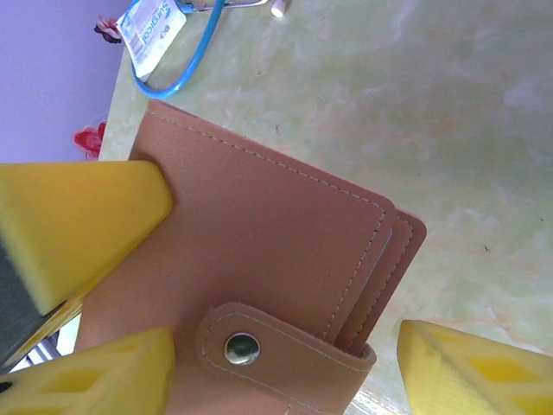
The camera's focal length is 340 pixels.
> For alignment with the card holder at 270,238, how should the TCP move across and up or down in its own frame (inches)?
left 0.2 in, up 1.1 in
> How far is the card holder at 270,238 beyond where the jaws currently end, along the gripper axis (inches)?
0.3 in
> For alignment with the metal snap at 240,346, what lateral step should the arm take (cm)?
left 1.2 cm
